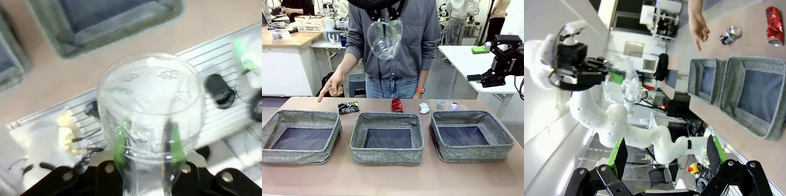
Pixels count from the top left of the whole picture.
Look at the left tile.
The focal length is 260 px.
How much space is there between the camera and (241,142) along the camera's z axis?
101.6cm

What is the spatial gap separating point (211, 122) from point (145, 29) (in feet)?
1.983

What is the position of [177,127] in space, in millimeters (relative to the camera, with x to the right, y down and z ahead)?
(21, 13, 116)

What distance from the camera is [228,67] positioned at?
0.856 meters

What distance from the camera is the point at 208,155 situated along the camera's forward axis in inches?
40.53

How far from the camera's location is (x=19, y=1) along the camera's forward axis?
50.9cm

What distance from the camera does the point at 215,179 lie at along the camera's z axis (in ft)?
0.353

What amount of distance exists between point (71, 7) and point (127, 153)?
48.8 centimetres

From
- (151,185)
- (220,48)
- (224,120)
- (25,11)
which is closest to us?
(151,185)

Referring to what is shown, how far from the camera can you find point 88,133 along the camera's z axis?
2.980ft

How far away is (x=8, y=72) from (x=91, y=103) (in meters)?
0.323

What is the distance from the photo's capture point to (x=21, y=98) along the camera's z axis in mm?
645

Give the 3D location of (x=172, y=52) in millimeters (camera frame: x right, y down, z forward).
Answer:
(102, -113, 632)

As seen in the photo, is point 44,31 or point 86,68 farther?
point 86,68

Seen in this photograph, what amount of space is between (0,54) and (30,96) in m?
0.139

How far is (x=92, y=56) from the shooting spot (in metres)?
0.611

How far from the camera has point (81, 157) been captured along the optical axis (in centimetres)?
94.4

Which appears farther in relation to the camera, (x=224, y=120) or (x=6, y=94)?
(x=224, y=120)

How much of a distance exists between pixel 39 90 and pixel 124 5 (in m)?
0.302

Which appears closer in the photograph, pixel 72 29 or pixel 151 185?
pixel 151 185

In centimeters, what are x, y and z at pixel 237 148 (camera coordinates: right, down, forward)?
(43.3, 21.3, 100.4)

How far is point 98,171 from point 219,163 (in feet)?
3.216

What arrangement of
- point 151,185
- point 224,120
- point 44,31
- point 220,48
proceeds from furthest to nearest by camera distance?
point 224,120, point 220,48, point 44,31, point 151,185
